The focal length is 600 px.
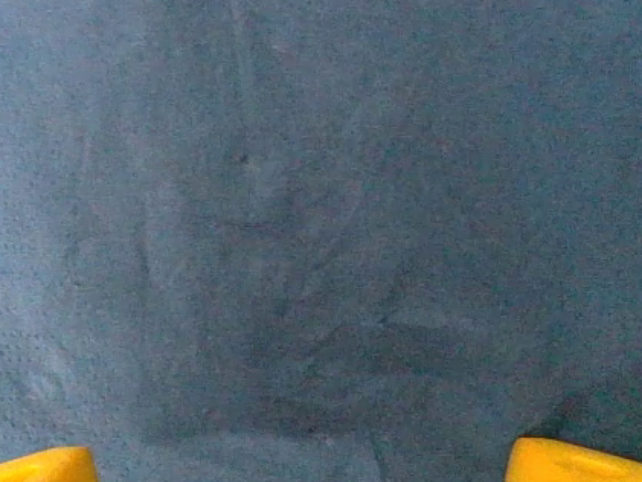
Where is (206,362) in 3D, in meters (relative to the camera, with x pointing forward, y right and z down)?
(0.092, -0.018, 0.019)

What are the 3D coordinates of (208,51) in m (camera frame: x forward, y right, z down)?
(0.088, -0.017, -0.028)

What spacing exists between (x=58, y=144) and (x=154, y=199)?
0.058ft

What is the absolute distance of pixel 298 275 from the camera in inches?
3.55

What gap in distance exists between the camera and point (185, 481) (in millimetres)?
94

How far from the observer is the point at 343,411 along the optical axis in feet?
0.304

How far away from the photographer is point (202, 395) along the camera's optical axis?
0.093 meters

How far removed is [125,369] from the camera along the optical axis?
0.093 meters

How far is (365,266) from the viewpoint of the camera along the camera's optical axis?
89 millimetres

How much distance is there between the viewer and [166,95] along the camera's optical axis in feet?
0.291

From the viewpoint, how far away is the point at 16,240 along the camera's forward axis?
0.305 ft

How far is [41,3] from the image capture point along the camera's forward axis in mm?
88

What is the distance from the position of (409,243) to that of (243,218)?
0.025m

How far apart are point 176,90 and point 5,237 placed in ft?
0.120

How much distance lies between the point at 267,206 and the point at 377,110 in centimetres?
2.1

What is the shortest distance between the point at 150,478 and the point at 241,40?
0.070 meters

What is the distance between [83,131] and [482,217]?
0.204 ft

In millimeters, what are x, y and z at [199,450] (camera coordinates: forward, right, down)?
(94, -20, 34)
